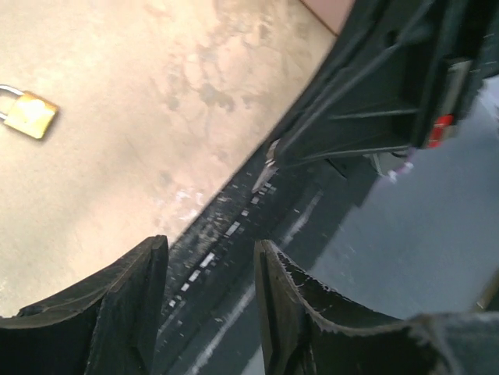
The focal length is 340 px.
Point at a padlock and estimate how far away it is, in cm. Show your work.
Position in the image: (33, 111)
Edge pixels: (8, 125), (25, 91)
Size in pixels = sqrt((25 - 8)**2 + (125 - 91)**2) = 38 px
Real size ~ 3.5 cm
Depth = focal length * real size / size in pixels = 340 * 3.5 / 38 = 31.3 cm
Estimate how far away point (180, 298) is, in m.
0.345
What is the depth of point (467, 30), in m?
0.162
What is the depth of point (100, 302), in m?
0.077
